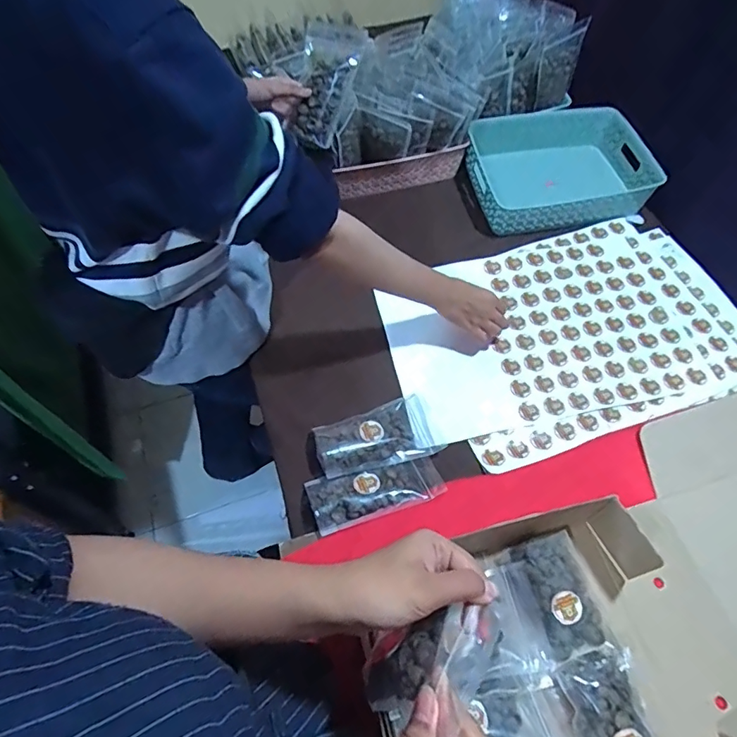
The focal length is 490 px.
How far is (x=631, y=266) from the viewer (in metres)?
0.855

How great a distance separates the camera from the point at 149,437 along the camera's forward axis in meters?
1.567

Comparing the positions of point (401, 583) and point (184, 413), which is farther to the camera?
point (184, 413)

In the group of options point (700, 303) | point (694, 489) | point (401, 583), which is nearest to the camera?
point (401, 583)

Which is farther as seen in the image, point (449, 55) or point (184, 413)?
point (184, 413)

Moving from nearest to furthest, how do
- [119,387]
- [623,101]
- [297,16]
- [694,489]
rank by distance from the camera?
[694,489]
[623,101]
[297,16]
[119,387]

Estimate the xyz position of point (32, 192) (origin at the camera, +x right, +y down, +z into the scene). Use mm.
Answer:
(-544, -284, 796)

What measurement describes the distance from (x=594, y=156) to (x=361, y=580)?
0.967m

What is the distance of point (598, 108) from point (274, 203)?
32.27 inches

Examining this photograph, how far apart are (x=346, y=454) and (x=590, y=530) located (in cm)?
31.6

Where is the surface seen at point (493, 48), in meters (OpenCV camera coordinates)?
(0.233, -0.597, 0.908)

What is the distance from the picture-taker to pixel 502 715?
490 millimetres

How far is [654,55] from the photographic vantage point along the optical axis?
35.89 inches

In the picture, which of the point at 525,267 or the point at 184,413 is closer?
the point at 525,267

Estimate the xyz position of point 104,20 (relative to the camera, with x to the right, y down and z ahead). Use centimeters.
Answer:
(-26.7, -35.2, 49.8)

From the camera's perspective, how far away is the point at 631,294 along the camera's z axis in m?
0.822

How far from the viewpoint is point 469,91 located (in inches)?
33.83

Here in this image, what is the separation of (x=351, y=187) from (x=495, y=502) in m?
0.616

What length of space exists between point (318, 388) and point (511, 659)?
0.433 metres

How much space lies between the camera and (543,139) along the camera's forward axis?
98.1cm

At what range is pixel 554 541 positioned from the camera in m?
0.559

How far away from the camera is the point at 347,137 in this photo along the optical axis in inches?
31.74

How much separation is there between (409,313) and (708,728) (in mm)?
616
